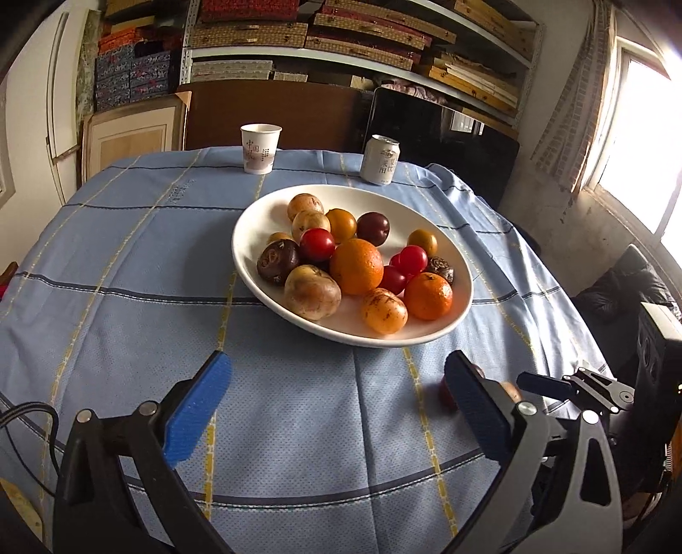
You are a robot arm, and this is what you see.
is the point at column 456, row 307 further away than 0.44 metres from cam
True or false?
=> false
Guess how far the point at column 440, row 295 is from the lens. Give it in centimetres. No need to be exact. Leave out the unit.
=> 22
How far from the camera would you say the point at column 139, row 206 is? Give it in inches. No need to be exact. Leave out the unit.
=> 12
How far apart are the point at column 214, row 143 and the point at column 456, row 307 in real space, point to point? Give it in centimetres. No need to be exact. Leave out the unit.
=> 126
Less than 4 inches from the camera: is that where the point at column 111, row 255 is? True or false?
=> false
